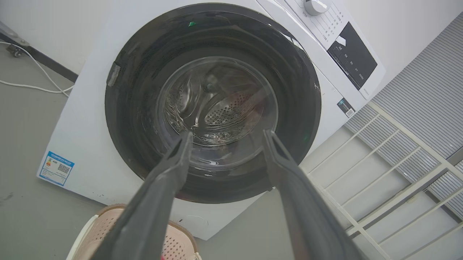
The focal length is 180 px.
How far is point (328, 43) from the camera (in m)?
0.401
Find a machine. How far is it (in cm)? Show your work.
Location: (225, 69)
Edges: (92, 50), (319, 144)
Size in the image = sqrt((319 - 92)^2 + (144 - 50)^2) = 246 px
True size: about 60.5 cm
Distance = focal length * true size / size in the image = 180 * 60.5 / 246 = 44.3 cm
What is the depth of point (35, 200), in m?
0.465
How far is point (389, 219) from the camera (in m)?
1.288
